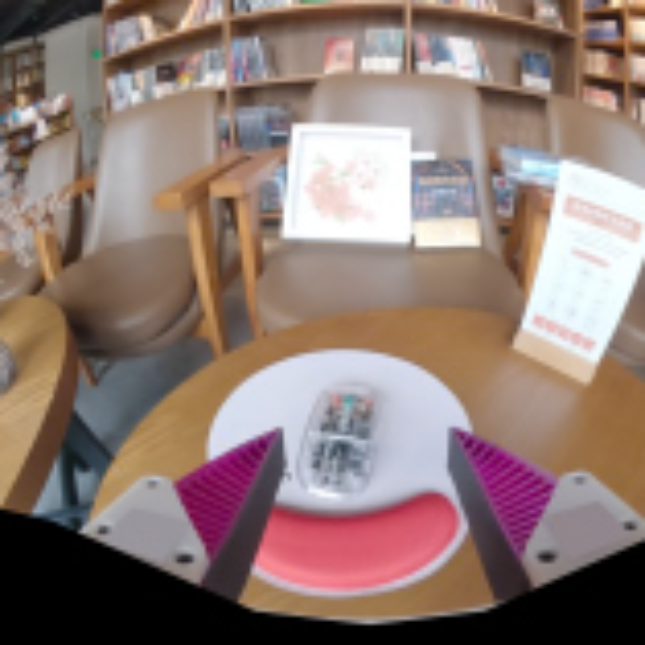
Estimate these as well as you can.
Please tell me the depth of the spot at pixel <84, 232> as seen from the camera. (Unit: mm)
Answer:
Approx. 1209 millimetres.
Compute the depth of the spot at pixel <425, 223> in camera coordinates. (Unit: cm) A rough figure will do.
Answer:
Approx. 79 centimetres.
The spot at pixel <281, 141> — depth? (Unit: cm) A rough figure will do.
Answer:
Approx. 169 centimetres.
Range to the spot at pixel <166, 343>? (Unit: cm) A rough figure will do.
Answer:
Approx. 72 centimetres.
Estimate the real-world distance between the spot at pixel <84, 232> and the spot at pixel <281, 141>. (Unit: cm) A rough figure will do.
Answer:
Approx. 108 centimetres.
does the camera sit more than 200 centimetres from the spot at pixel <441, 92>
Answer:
No.
